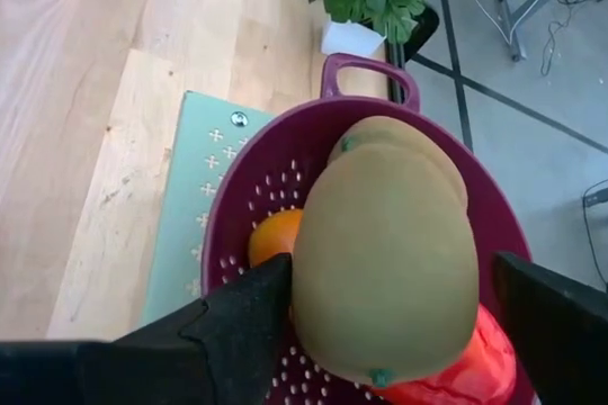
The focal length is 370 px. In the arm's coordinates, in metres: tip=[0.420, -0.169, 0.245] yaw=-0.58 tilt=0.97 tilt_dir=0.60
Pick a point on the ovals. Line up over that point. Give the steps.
Ovals: pixel (387, 266)
Going straight down, the gripper lands at: (390, 267)
Gap right in the picture ≈ -0.012 m
Gap up in the picture ≈ -0.007 m
Picture right, in the arm's axes = (cos(yaw), sin(yaw)) = (cos(-0.58), sin(-0.58)) = (0.836, -0.548)
Picture up, in the arm's axes = (-sin(yaw), cos(yaw)) = (0.548, 0.836)
Move = gap right × picture right + gap up × picture up = -0.012 × (0.836, -0.548) + (-0.007) × (0.548, 0.836) = (-0.014, 0.001) m
Target = tip + move = (0.420, -0.169) + (-0.014, 0.001) = (0.406, -0.168) m
Distance to move = √((-0.014)² + 0.001²) = 0.014 m
Lined up before moving (within 0.02 m)? 0.014 < 0.02, so yes
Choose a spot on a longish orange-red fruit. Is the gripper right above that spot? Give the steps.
Longish orange-red fruit: pixel (480, 362)
Going straight down, the gripper lands at: (390, 267)
Gap right in the picture ≈ 0.046 m
Gap up in the picture ≈ -0.023 m
Picture right, in the arm's axes = (cos(yaw), sin(yaw)) = (cos(-0.58), sin(-0.58)) = (0.836, -0.548)
Picture up, in the arm's axes = (-sin(yaw), cos(yaw)) = (0.548, 0.836)
Move = gap right × picture right + gap up × picture up = 0.046 × (0.836, -0.548) + (-0.023) × (0.548, 0.836) = (0.026, -0.044) m
Target = tip + move = (0.420, -0.169) + (0.026, -0.044) = (0.446, -0.213) m
Distance to move = √(0.026² + (-0.044)²) = 0.051 m
Lined up (within 0.02 m)? 0.051 ≥ 0.02, so no
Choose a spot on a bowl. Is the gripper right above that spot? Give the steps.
Bowl: pixel (243, 221)
Going straight down, the gripper lands at: (390, 267)
Gap right in the picture ≈ -0.038 m
Gap up in the picture ≈ 0.020 m
Picture right, in the arm's axes = (cos(yaw), sin(yaw)) = (cos(-0.58), sin(-0.58)) = (0.836, -0.548)
Picture up, in the arm's axes = (-sin(yaw), cos(yaw)) = (0.548, 0.836)
Move = gap right × picture right + gap up × picture up = -0.038 × (0.836, -0.548) + 0.020 × (0.548, 0.836) = (-0.021, 0.038) m
Target = tip + move = (0.420, -0.169) + (-0.021, 0.038) = (0.399, -0.131) m
Distance to move = √((-0.021)² + 0.038²) = 0.043 m
Lined up (within 0.02 m)? 0.043 ≥ 0.02, so no
